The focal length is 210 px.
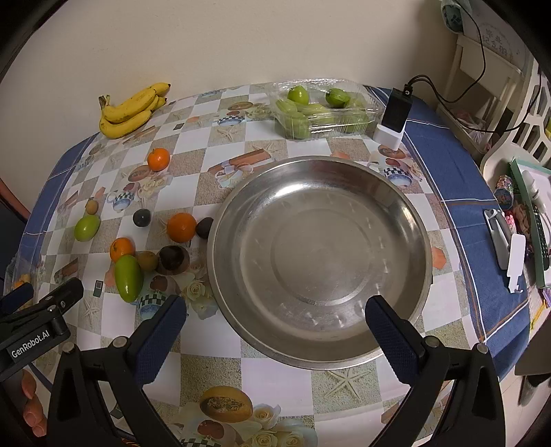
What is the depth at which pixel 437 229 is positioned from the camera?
0.227 metres

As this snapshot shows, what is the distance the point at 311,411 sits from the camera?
0.478ft

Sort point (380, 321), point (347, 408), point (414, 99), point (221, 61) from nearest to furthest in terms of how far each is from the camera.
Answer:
point (380, 321) → point (347, 408) → point (221, 61) → point (414, 99)

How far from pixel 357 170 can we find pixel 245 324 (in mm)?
217

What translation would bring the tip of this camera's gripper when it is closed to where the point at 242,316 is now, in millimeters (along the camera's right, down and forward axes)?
(-30, 34, 47)

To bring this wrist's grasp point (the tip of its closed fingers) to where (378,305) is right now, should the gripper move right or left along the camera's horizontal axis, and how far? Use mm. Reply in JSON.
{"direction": "right", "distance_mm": 49}

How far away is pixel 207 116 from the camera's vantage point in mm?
372

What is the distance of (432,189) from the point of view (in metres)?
0.258

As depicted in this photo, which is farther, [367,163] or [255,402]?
[367,163]

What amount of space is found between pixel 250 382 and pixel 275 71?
0.601 m

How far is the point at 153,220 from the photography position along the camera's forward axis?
0.264 meters

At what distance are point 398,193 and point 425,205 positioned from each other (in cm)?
7.3

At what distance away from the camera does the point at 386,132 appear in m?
0.283

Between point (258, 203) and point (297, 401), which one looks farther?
point (258, 203)

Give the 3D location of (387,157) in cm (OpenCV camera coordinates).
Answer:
(18.3, -12.9, 29.1)

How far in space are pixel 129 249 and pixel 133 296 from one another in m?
0.064

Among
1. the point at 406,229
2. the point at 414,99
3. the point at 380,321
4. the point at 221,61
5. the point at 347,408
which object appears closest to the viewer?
the point at 380,321

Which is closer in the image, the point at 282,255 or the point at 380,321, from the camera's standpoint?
the point at 380,321

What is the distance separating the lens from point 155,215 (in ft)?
0.880

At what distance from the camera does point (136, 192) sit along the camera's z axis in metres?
0.292

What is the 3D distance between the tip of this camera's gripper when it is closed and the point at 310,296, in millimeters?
88

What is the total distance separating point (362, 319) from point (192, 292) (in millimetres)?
182

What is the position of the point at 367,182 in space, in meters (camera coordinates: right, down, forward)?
(0.117, -0.068, 0.242)

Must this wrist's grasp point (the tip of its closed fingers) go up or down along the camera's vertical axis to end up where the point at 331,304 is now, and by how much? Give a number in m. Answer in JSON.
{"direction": "down", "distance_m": 0.032}

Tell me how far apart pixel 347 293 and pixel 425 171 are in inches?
9.99

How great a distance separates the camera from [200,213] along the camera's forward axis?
0.262 metres

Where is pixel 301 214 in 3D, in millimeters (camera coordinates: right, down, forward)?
(32, -26, 249)
